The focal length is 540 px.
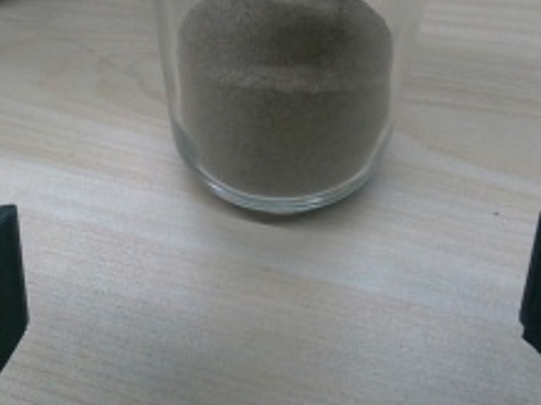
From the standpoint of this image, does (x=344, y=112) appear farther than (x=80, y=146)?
No

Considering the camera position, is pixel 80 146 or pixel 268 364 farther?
pixel 80 146

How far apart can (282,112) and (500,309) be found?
7.0cm

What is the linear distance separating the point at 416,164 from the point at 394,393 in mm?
69

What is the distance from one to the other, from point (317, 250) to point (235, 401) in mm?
44

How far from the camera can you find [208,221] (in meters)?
0.147

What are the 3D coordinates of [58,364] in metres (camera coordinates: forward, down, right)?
(0.119, 0.037, -0.048)

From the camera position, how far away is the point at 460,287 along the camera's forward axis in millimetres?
136

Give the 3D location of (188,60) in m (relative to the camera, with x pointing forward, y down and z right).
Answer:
(0.118, -0.032, -0.018)

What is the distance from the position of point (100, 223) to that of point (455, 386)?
9.6cm

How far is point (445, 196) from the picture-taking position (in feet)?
0.505

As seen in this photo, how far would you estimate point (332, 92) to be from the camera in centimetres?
11.7

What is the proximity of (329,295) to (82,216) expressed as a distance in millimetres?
70

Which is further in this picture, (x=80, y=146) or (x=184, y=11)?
(x=80, y=146)

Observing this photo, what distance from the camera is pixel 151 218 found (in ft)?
0.480

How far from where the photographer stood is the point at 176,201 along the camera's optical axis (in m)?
0.150

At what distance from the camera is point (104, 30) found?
0.204m

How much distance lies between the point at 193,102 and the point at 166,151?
39 millimetres

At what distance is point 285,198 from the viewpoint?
14.1 centimetres

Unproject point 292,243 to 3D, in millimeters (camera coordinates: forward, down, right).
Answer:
(143, 11, 5)

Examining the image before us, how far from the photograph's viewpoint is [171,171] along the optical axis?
15.8cm
